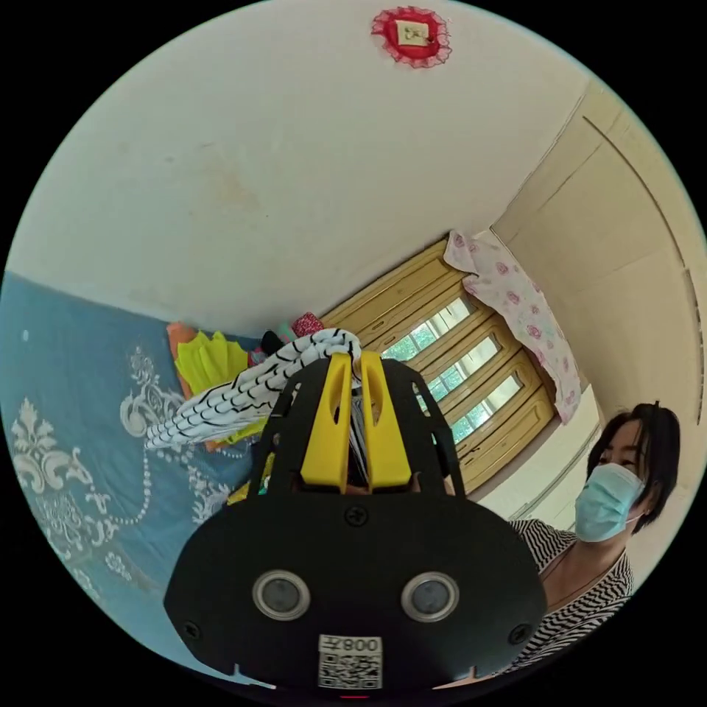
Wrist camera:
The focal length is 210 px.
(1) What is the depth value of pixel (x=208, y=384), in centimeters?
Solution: 79.1 centimeters
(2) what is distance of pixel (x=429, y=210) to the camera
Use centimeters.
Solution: 135.1 centimeters
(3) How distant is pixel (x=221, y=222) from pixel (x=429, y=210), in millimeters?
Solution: 1503 millimeters
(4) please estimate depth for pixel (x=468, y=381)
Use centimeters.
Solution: 186.5 centimeters
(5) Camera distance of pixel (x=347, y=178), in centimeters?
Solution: 76.3 centimeters
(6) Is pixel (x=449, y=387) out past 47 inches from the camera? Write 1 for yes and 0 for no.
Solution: 1
